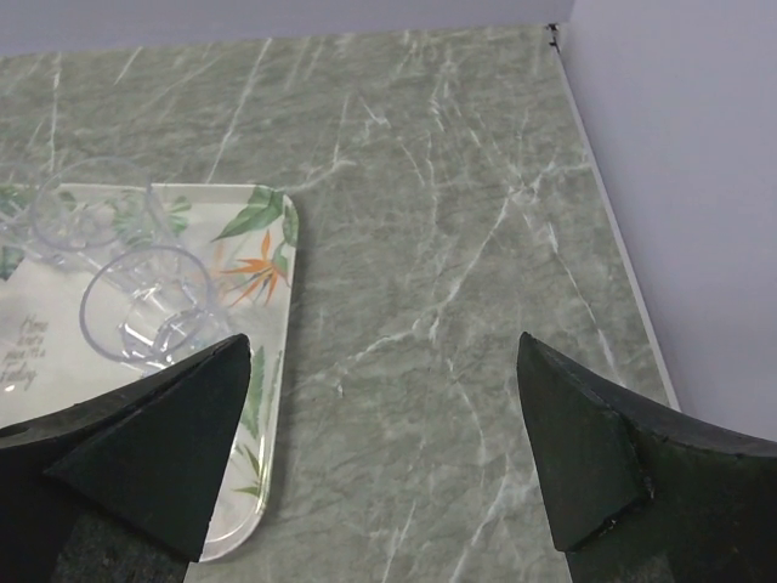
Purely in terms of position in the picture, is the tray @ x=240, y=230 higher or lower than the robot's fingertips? Higher.
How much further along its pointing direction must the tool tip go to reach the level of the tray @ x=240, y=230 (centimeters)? 23.9 cm.
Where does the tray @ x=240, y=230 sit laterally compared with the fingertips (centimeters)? Left by 14.0 cm.
